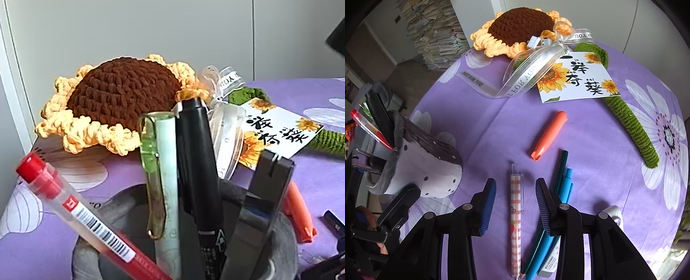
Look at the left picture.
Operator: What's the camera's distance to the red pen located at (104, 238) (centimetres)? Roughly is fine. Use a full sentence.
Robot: The red pen located at (104, 238) lies at roughly 9 centimetres from the camera.
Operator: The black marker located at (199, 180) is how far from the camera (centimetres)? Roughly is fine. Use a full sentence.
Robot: The z-distance from the camera to the black marker located at (199, 180) is 11 centimetres.
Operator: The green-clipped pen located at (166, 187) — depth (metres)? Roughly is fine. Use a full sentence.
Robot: The green-clipped pen located at (166, 187) sits 0.11 metres from the camera.
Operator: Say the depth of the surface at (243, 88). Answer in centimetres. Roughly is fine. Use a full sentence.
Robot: From the viewpoint of this photo, the surface at (243, 88) is 40 centimetres away.
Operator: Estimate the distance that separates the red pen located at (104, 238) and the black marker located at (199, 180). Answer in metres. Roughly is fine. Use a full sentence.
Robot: Taking depth into account, the red pen located at (104, 238) and the black marker located at (199, 180) are 0.04 metres apart.
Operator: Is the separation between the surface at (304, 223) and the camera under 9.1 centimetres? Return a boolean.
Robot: False
